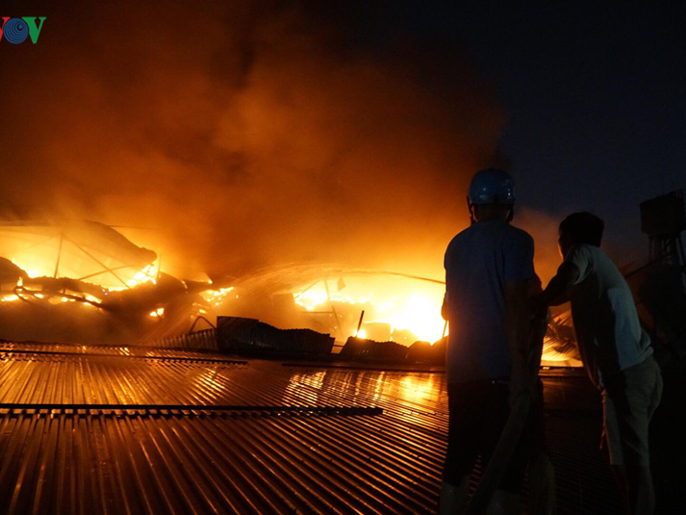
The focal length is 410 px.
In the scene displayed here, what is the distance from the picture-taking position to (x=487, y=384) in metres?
1.68

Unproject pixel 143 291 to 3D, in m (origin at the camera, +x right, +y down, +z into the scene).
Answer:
(-7.16, 1.22, 14.83)

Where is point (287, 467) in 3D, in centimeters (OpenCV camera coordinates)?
(-33, 125, 244)

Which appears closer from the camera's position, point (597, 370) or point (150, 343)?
point (597, 370)

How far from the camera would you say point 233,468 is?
7.63 feet

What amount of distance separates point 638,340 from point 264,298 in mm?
18712

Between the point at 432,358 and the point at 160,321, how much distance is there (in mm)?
9831

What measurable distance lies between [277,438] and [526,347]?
6.85 feet

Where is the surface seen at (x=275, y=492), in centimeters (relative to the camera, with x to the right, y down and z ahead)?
(-34, 119, 208)

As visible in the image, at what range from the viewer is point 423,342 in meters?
12.8

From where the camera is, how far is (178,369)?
618 cm

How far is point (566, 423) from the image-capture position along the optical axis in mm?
4506

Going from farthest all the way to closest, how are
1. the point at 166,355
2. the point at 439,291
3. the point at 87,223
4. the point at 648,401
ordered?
the point at 439,291
the point at 87,223
the point at 166,355
the point at 648,401

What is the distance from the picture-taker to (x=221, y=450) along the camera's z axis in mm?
2633

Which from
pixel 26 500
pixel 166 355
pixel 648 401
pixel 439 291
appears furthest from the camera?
pixel 439 291

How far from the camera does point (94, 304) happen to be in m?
13.4

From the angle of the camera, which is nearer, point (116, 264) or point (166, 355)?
point (166, 355)

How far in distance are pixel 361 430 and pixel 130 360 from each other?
4.84 meters

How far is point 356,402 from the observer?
4.72 metres

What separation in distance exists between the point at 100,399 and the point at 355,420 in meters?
2.28

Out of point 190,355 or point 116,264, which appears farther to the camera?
point 116,264

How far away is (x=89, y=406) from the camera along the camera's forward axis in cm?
330

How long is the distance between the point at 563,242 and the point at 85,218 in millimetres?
18801
